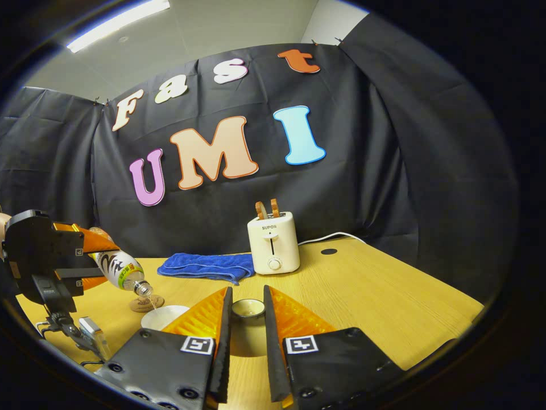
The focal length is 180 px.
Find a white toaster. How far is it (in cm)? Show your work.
Location: (273, 242)
Edges: (250, 247), (296, 240)
Size in the image = √((296 - 250)² + (247 - 240)²) = 47 px
Real size ≈ 12.5 cm
Distance from the camera = focal length · real size / size in the image = 180 · 12.5 / 47 = 47.9 cm
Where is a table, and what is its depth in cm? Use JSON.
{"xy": [368, 296], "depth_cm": 25.5}
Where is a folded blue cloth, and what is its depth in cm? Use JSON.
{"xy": [209, 266], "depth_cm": 53.0}
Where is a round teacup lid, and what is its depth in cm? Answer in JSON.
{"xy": [248, 308], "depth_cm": 11.4}
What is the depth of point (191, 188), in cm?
82.5
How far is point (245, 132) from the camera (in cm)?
77.5
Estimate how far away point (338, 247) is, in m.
0.583
